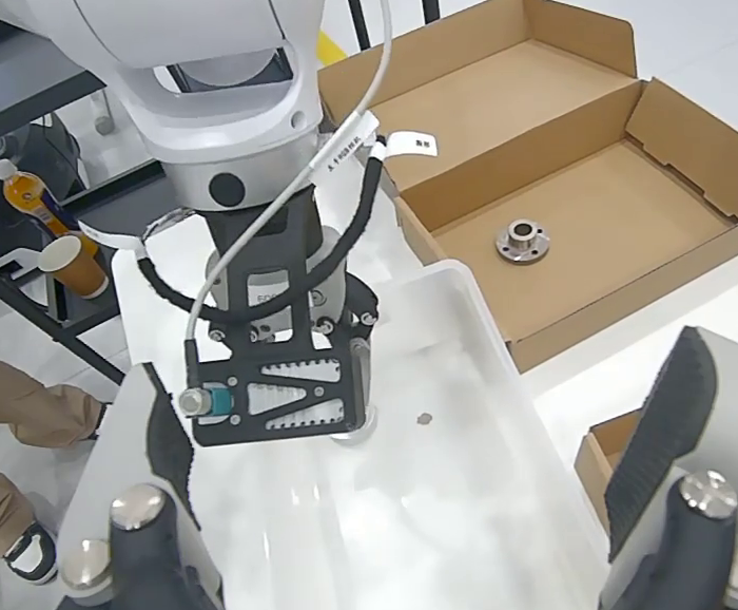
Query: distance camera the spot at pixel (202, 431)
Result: Roughly 8.3 inches.
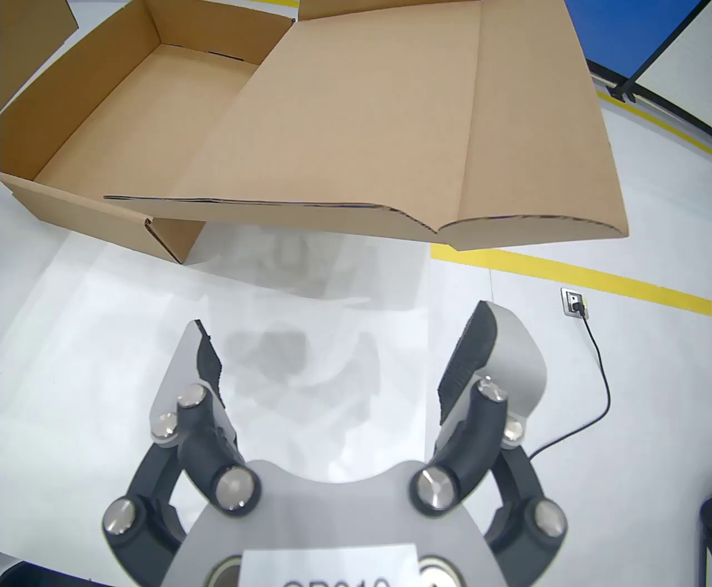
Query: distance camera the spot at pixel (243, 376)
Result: Roughly 9.1 inches.
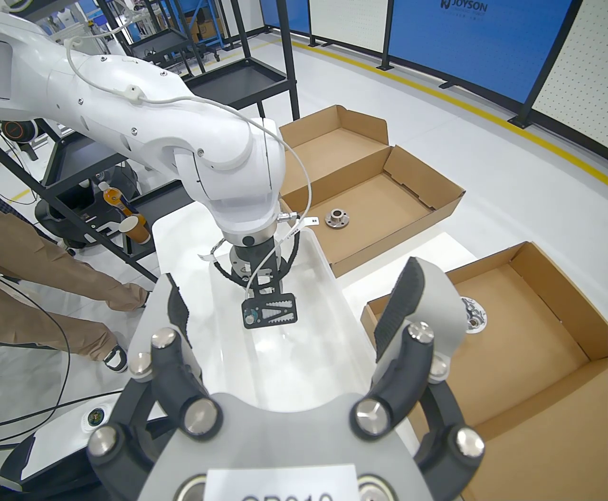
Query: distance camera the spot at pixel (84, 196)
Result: Roughly 40.1 inches.
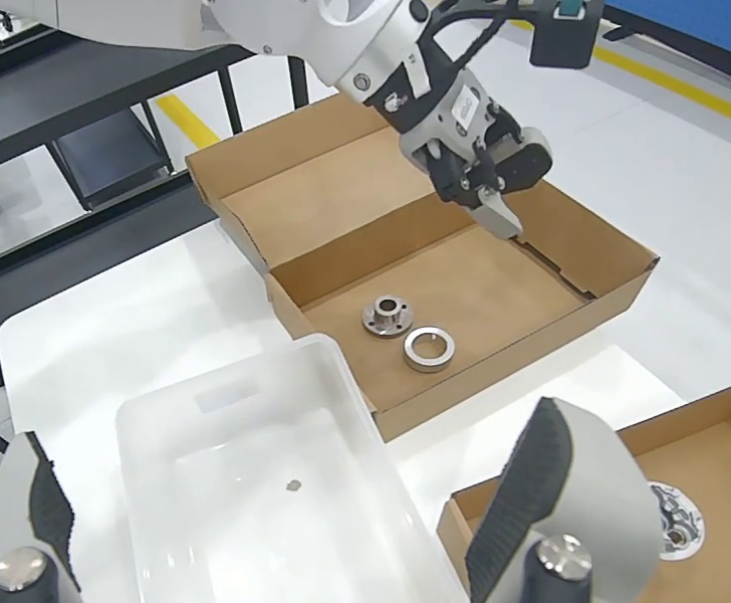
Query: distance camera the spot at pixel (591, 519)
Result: Roughly 3.1 inches.
